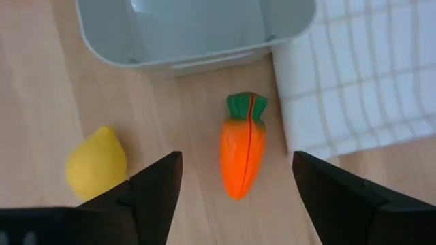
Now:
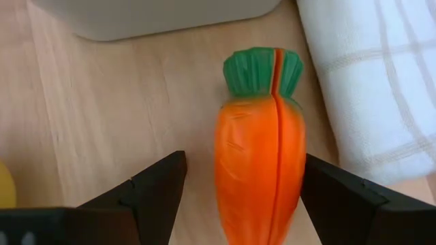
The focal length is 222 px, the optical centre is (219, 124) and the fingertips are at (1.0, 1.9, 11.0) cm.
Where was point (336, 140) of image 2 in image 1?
[285, 138]
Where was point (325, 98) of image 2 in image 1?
[282, 115]
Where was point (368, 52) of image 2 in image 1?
[306, 93]
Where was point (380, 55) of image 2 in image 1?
[314, 93]
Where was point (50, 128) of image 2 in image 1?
[136, 126]
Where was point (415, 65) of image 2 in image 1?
[336, 96]
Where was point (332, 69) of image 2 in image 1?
[286, 101]
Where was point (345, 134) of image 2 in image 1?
[289, 136]
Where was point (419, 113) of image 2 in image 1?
[332, 126]
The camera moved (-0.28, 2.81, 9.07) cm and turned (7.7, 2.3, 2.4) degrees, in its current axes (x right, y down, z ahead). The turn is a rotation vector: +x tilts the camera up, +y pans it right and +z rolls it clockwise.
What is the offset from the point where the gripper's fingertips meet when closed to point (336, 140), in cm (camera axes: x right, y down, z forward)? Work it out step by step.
Same point in image 1: (285, 138)
Lens distortion: small
With the camera's turn undone = (285, 138) rotated by (-7.7, -2.3, -2.4) degrees = (278, 165)
Disparity in x = 278 − 336 = -58 px
Pixels from centre = 278 − 219 = 59 px
Depth = (focal length × move right − pixels from centre × move ahead) / disparity = (222 × (-0.28) − 59 × 9.07) / (-58) = (-62.16 − 535.13) / (-58) = -597.29 / (-58) = 10.3 cm
Right of the camera = (x − centre x) × depth / focal length = (336 − 219) × 10.3 / 222 = 5.4 cm
Down from the camera = (y − centre y) × depth / focal length = (140 − 124) × 10.3 / 222 = 0.7 cm
From the fingertips = (right, down, depth) − fingertips = (5.4, 0.7, 10.3) − (1.0, 1.9, 11.0) = (4.4, -1.2, -0.7) cm
Is that point where the fingertips would close? maybe
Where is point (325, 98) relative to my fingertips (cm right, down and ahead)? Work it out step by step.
Same point in image 1: (282, 115)
Lens distortion: small
With the camera's turn undone = (282, 115) rotated by (-7.7, -2.3, -2.4) degrees = (273, 142)
Disparity in x = 273 − 325 = -52 px
Pixels from centre = 273 − 219 = 54 px
Depth = (focal length × move right − pixels from centre × move ahead) / disparity = (222 × (-0.28) − 54 × 9.07) / (-52) = (-62.16 − 489.78) / (-52) = -551.94 / (-52) = 10.6 cm
Right of the camera = (x − centre x) × depth / focal length = (325 − 219) × 10.6 / 222 = 5.1 cm
Down from the camera = (y − centre y) × depth / focal length = (98 − 124) × 10.6 / 222 = -1.2 cm
From the fingertips = (right, down, depth) − fingertips = (5.1, -1.2, 10.6) − (1.0, 1.9, 11.0) = (4.1, -3.1, -0.4) cm
Is that point where the fingertips would close? no
